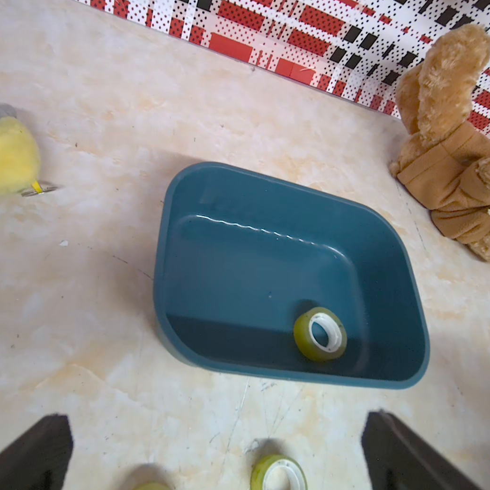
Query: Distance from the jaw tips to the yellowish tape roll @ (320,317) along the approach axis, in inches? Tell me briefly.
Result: Estimated 7.3 in.
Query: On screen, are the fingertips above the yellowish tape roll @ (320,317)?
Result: No.
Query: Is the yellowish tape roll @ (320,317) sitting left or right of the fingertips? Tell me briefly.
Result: Right, no doubt.
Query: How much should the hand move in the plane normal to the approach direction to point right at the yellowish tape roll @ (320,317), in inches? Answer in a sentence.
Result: The gripper should go 4.0 in to the right and 4.2 in down.
